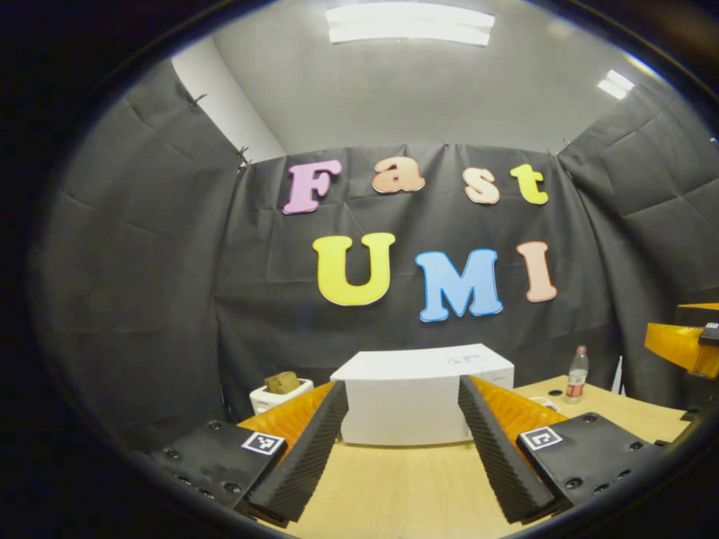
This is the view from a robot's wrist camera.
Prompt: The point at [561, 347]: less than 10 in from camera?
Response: no

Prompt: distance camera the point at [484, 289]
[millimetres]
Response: Its depth is about 905 mm.

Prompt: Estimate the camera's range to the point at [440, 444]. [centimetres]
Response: Maybe 44.3 cm.

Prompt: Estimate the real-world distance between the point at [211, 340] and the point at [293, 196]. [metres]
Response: ~0.888 m

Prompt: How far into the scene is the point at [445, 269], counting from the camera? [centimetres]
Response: Roughly 95.8 cm.

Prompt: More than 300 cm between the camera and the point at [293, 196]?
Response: no

